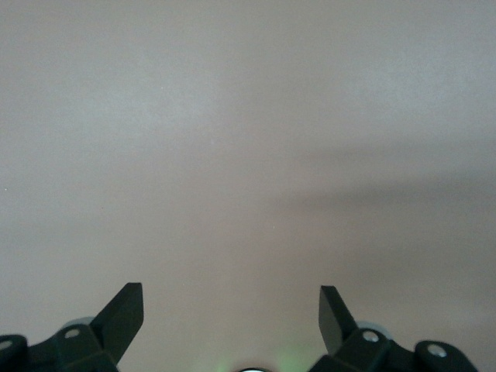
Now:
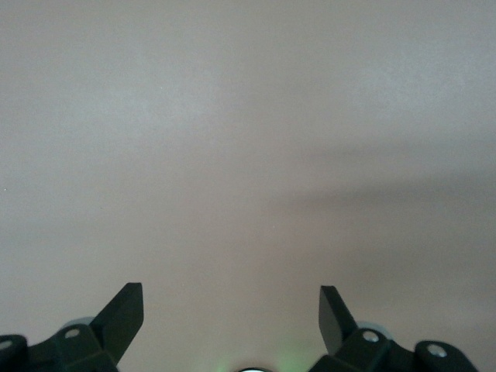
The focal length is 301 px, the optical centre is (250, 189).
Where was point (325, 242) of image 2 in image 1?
[326, 243]
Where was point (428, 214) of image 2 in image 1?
[429, 214]
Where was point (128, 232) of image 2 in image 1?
[128, 232]
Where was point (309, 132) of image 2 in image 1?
[310, 132]
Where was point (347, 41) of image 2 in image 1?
[348, 42]
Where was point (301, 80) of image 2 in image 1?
[301, 80]
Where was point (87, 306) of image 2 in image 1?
[87, 306]
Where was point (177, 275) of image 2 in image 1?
[178, 275]
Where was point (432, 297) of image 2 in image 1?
[432, 298]
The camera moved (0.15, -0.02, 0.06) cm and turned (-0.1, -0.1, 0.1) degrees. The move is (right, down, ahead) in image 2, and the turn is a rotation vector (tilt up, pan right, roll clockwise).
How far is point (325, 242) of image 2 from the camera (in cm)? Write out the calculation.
Match in image 1: (326, 243)
Lens distortion: small
Corrected for the turn = (326, 243) rotated by (0.1, 0.1, -0.1) degrees = (327, 242)
Disparity in x = 327 - 325 = 2 px, too small to triangulate
Depth ≈ 62.2 cm
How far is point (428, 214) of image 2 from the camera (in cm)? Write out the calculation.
Match in image 1: (429, 214)
Lens distortion: small
Corrected for the turn = (429, 214) rotated by (0.1, 0.1, -0.1) degrees = (430, 213)
Disparity in x = 430 - 428 = 2 px, too small to triangulate
Depth ≈ 60.9 cm
